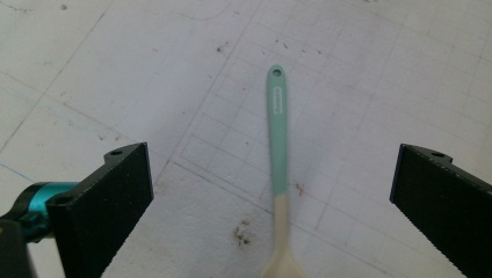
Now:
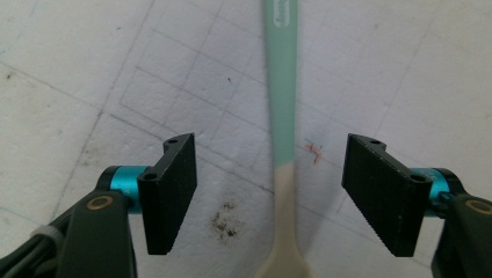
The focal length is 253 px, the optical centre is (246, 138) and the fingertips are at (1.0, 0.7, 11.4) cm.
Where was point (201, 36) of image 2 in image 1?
[231, 118]
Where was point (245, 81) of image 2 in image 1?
[256, 144]
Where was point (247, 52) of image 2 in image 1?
[258, 127]
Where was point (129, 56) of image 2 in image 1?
[188, 128]
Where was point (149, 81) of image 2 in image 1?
[199, 143]
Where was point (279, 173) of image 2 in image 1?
[277, 201]
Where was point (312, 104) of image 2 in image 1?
[297, 159]
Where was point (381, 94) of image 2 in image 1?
[339, 153]
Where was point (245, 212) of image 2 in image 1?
[255, 227]
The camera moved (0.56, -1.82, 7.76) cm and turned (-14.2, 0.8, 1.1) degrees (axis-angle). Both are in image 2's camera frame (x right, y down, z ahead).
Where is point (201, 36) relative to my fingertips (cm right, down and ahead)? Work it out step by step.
In image 1: (231, 118)
Lens distortion: small
Without the rotation = (231, 118) rotated by (14.2, -0.8, -1.1) degrees = (226, 53)
Shift in x = 226 - 201 = 25 px
Pixels from centre = 226 - 246 = -20 px
Depth = (focal length · move right - pixels from centre · move ahead) / shift = (253 · 0.56 - (-20) · 7.76) / 25 = (141.68 - (-155.2)) / 25 = 296.88 / 25 = 11.9 cm
Right of the camera = (x - centre x) · depth / focal length = (201 - 246) · 11.9 / 253 = -2.1 cm
Down from the camera = (y - centre y) · depth / focal length = (36 - 138) · 11.9 / 253 = -4.8 cm
From the fingertips = (right, down, depth) - fingertips = (-2.1, -4.8, 11.9) - (1.0, 0.7, 11.4) = (-3.1, -5.5, 0.5) cm
Would closing now pinch that exact spot? no
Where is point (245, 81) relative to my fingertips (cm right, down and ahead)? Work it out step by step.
In image 1: (256, 144)
Lens distortion: small
Without the rotation = (256, 144) rotated by (14.2, -0.8, -1.1) degrees = (252, 80)
Shift in x = 252 - 245 = 7 px, too small to triangulate
Estimated depth ≈ 12.3 cm
Right of the camera = (x - centre x) · depth / focal length = (245 - 246) · 12.3 / 253 = 0.0 cm
Down from the camera = (y - centre y) · depth / focal length = (81 - 138) · 12.3 / 253 = -2.8 cm
From the fingertips = (right, down, depth) - fingertips = (0.0, -2.8, 12.3) - (1.0, 0.7, 11.4) = (-1.0, -3.5, 0.9) cm
Would closing now pinch that exact spot? no
